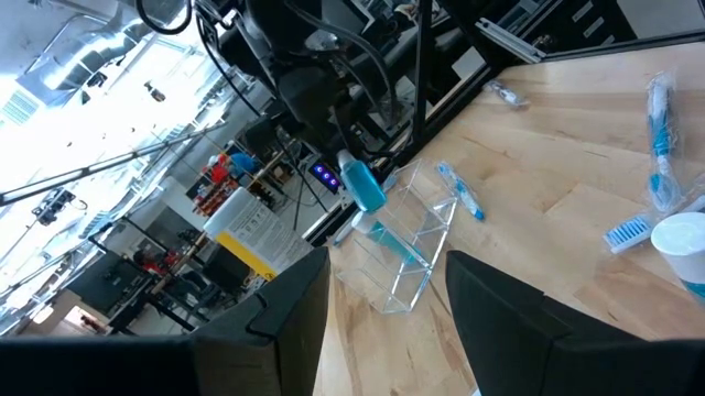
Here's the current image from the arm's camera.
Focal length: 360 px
> Suppose the picture is mirrored top-to-bottom. Is the toothbrush near column 466, row 194 then to the right or left of the white cap near column 679, row 231?
A. right
B. left
B
> With pixel x increasing to the right, is the white cap near column 679, row 231's x-coordinate minus the image centre's x positive or negative?
A. negative
B. positive
B
> If the only one of the toothbrush near column 466, row 194 and the white cap near column 679, row 231 left unmoved is the one nearest the lens, is the white cap near column 679, row 231 left unmoved?
A. no
B. yes
B
> Which side of the toothbrush near column 466, row 194 would you tap to send it toward the middle of the picture, left or right?
A. right
B. left
A
